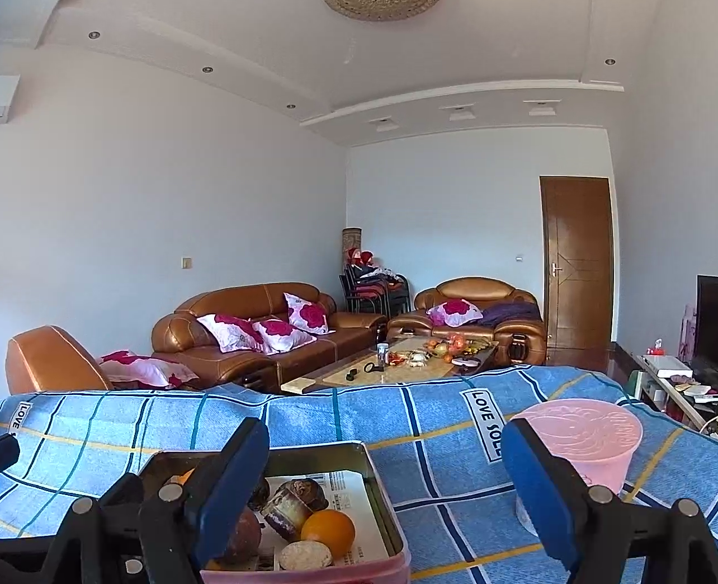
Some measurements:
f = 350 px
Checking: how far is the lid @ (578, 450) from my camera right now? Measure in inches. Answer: About 6.6 inches from the camera.
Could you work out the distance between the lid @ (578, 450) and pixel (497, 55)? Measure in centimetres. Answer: Close to 339.6 centimetres.
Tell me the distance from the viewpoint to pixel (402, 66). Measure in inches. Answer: Somewhere near 108.9 inches.
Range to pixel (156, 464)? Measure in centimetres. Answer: The depth is 24.2 centimetres.
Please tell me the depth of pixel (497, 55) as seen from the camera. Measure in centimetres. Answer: Roughly 241.4 centimetres from the viewpoint.
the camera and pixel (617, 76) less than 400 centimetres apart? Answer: yes
